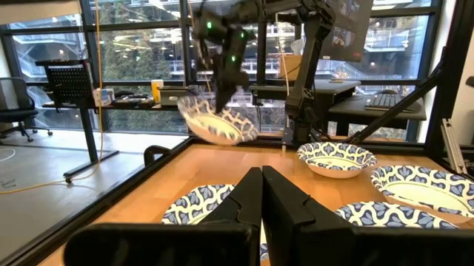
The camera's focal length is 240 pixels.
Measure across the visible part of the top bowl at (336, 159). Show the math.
Real size ≈ 17.3 cm
Opposite edges: (299, 156), (374, 164)
Apparent size = √((374 − 299)² + (164 − 156)²) = 75 px
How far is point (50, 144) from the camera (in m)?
3.544
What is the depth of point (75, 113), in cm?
359.4
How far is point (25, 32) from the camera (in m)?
3.377
